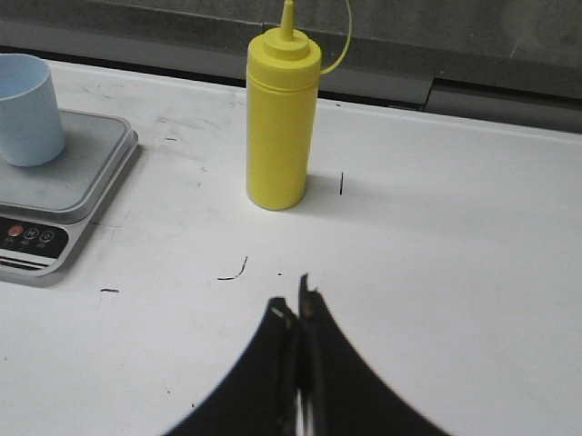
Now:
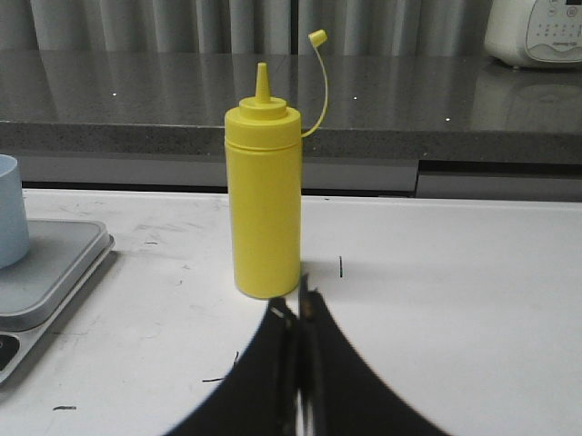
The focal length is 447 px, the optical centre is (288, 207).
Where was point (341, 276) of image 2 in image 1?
[340, 194]
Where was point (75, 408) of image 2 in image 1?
[117, 291]
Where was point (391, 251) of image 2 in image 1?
[389, 171]
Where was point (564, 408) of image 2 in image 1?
[497, 330]
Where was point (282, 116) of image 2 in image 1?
[303, 56]
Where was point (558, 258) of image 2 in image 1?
[537, 193]
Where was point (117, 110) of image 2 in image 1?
out of view
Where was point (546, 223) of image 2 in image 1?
[538, 154]
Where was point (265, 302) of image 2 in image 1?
[271, 212]
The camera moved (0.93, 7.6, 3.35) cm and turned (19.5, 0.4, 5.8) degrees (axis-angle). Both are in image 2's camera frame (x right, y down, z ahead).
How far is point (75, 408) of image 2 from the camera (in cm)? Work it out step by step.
Same point in image 1: (117, 291)
Lens distortion: small
With the camera's turn undone = (117, 291) rotated by (-19.5, -0.4, -5.8) degrees = (108, 488)
Parallax in y = 488 − 408 = 80 px
Pixels from centre = 488 − 207 = 281 px
Depth = (focal length × move down − pixels from centre × move ahead) ÷ parallax = (447 × 7.6 − 281 × 3.35) ÷ 80 = (3397.2 − 941.35) ÷ 80 = 2455.85 ÷ 80 = 30.7 cm
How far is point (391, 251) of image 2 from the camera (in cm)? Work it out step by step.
Same point in image 1: (389, 171)
Lens distortion: small
With the camera's turn undone = (389, 171) rotated by (-19.5, -0.4, -5.8) degrees = (392, 315)
Parallax in y = 315 − 251 = 64 px
Pixels from centre = 315 − 207 = 108 px
Depth = (focal length × move down − pixels from centre × move ahead) ÷ parallax = (447 × 7.6 − 108 × 3.35) ÷ 64 = (3397.2 − 361.8) ÷ 64 = 3035.4 ÷ 64 = 47.4 cm
